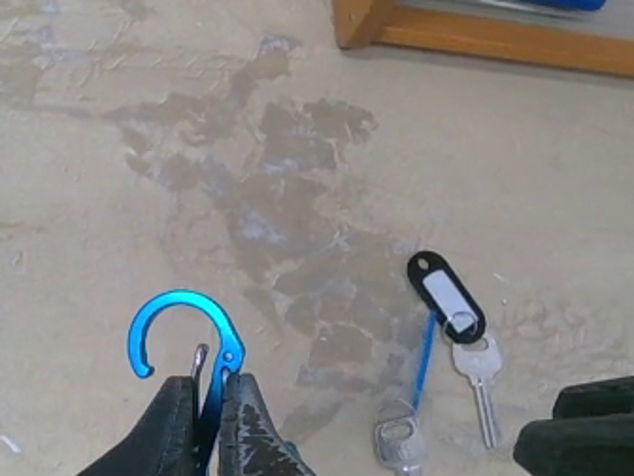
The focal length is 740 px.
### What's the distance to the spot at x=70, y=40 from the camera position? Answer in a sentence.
It's about 339 mm away.

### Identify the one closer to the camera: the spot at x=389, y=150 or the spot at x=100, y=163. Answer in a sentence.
The closer one is the spot at x=100, y=163.

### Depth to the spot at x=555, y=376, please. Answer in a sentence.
It's roughly 355 mm from the lens.

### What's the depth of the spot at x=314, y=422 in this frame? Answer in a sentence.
I'd say 309 mm.

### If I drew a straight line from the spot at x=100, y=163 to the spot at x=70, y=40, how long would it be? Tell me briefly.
~65 mm

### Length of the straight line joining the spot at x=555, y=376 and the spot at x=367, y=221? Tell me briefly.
Approximately 116 mm.

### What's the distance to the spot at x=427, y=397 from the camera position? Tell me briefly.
330 mm or so.

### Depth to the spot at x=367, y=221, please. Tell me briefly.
Maybe 353 mm.

